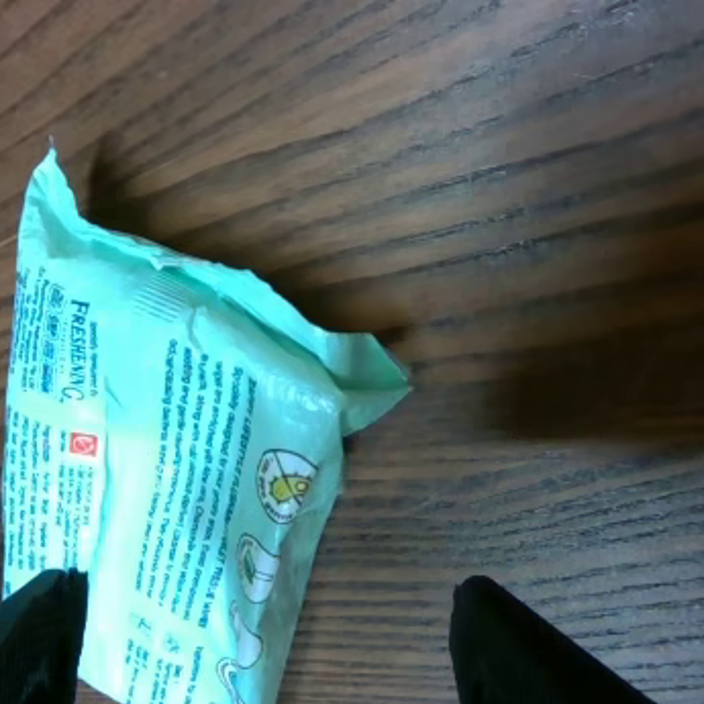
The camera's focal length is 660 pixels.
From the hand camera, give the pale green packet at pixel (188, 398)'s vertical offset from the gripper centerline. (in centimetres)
2 centimeters up
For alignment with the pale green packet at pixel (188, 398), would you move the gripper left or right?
left
